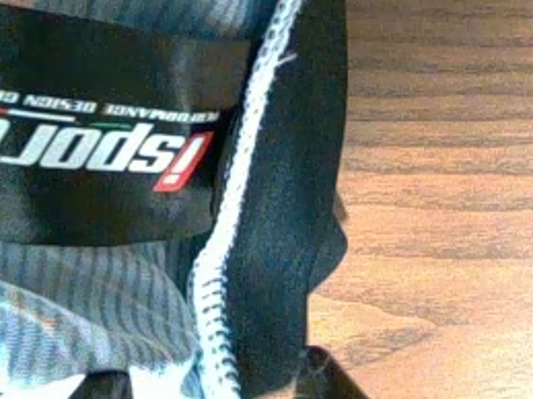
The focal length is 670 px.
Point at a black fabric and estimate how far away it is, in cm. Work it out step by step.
Location: (31, 122)
Endpoints: (9, 241), (42, 13)
Size in the image = sqrt((42 - 9)^2 + (241 - 13)^2) = 230 px
Real size: about 2.8 cm
Distance = focal length * real size / size in the image = 670 * 2.8 / 230 = 8.2 cm
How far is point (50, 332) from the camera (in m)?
0.088
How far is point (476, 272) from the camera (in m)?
0.143
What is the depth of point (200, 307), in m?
0.100
